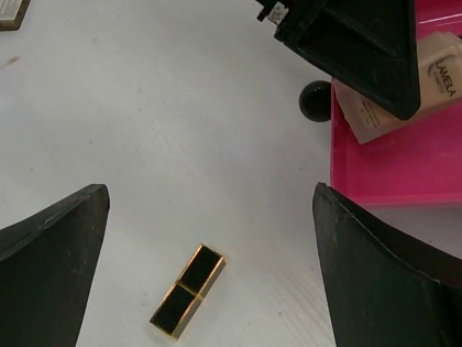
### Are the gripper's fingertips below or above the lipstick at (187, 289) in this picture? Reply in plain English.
In the picture, the gripper's fingertips are above the lipstick at (187, 289).

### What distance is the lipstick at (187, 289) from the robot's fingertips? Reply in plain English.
Looks like 21.8 cm.

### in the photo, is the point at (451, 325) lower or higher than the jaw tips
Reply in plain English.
The point at (451, 325) is lower in the photo.

